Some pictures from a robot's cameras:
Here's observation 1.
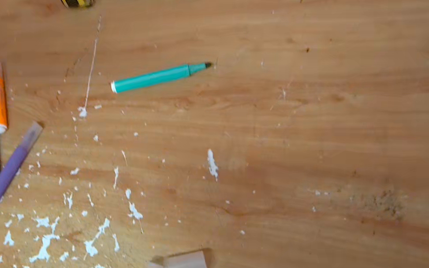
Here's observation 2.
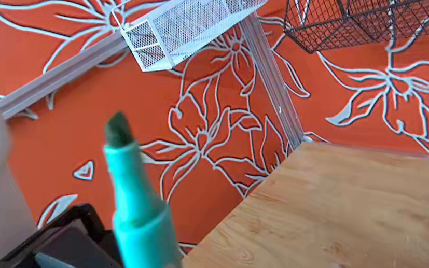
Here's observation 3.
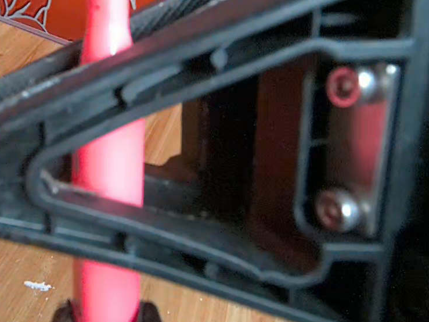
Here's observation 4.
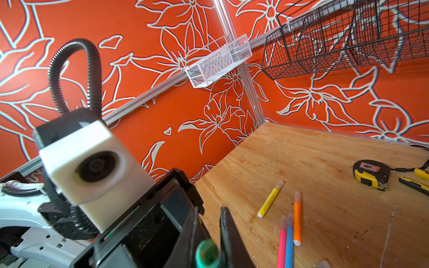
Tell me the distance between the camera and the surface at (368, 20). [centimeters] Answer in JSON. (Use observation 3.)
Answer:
{"value_cm": 7.1}
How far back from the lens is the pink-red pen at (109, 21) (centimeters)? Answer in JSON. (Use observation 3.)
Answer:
{"value_cm": 7.1}
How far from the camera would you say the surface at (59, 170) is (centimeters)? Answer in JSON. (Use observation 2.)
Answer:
{"value_cm": 66.1}
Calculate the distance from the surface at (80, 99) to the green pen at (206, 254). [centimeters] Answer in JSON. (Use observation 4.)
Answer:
{"value_cm": 65.9}
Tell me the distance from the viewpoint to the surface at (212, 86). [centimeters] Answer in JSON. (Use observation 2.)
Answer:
{"value_cm": 82.3}
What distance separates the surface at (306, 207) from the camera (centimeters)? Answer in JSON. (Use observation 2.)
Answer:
{"value_cm": 68.3}
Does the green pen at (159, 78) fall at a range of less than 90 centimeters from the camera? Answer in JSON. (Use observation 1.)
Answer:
{"value": true}
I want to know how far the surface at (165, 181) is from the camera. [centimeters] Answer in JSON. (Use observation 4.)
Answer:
{"value_cm": 14.5}
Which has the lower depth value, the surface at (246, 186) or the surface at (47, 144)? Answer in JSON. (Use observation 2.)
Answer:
{"value": "surface at (47, 144)"}
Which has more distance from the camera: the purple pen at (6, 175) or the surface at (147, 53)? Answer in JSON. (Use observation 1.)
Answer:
{"value": "surface at (147, 53)"}
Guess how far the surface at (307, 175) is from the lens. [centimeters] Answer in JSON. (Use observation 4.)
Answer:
{"value_cm": 47.5}
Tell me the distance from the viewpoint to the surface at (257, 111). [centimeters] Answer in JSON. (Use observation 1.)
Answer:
{"value_cm": 33.7}
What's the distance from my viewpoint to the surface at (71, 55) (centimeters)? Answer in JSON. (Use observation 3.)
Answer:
{"value_cm": 7.9}
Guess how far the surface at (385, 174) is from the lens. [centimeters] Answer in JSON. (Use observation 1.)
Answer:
{"value_cm": 30.2}
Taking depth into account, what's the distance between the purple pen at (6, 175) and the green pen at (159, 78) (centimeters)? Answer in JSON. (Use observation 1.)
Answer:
{"value_cm": 21.9}
